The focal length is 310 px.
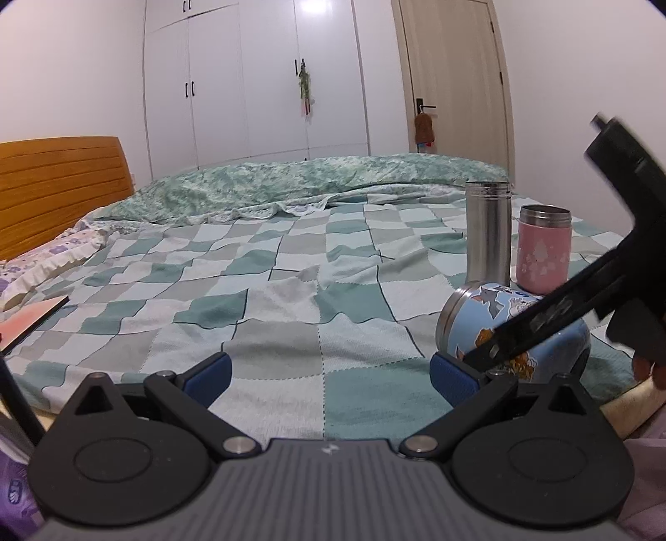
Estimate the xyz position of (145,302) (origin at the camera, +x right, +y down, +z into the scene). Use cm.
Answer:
(-29.9, 4.0, 43.2)

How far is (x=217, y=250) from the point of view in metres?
0.68

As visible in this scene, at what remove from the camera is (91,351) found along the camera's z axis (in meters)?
0.31

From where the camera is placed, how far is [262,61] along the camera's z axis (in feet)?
5.94

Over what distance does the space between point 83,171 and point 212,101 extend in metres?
1.10

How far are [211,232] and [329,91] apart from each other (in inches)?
64.33

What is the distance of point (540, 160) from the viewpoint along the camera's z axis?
5.925 ft

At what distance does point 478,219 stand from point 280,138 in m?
2.00

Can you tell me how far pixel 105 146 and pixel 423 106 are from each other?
2191mm

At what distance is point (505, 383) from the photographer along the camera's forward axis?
0.08m

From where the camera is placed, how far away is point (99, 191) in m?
1.36

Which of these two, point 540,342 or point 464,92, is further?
point 464,92

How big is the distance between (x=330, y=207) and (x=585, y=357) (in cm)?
89.7

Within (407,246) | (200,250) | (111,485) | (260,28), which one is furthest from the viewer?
(260,28)

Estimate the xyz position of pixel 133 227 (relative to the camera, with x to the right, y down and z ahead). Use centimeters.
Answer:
(-72.7, -18.3, 96.0)

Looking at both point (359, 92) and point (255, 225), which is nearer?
point (255, 225)

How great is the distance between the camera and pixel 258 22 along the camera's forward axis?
1679mm

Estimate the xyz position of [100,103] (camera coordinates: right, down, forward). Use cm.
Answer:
(-152.3, -114.7, 137.1)

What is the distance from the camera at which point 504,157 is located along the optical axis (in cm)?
208.4

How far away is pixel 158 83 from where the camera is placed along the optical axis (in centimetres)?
181.6

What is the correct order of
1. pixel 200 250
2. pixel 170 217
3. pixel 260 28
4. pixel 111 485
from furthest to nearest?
pixel 260 28
pixel 170 217
pixel 200 250
pixel 111 485

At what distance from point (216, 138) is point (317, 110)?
2.517 feet

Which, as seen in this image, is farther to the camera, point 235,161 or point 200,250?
point 235,161
